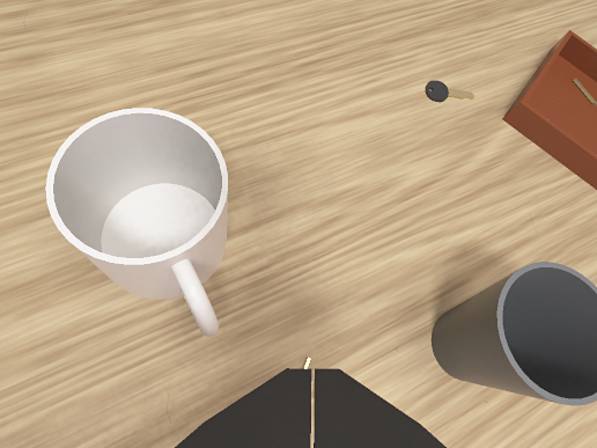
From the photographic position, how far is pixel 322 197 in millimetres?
328

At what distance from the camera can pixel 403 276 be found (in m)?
0.32

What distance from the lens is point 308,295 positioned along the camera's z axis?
0.30 meters

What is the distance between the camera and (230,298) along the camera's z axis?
0.962 feet

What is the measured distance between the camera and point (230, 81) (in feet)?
1.15

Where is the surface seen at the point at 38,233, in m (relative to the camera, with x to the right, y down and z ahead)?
(-0.167, 0.006, 0.287)

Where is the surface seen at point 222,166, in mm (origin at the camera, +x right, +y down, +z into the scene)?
(-38, -30, 223)

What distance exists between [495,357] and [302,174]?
7.18 inches

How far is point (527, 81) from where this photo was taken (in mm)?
403

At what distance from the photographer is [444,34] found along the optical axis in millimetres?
406

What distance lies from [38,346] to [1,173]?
119 millimetres

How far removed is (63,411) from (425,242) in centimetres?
26.0

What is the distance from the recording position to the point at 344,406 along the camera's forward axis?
85 mm

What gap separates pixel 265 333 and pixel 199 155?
123mm
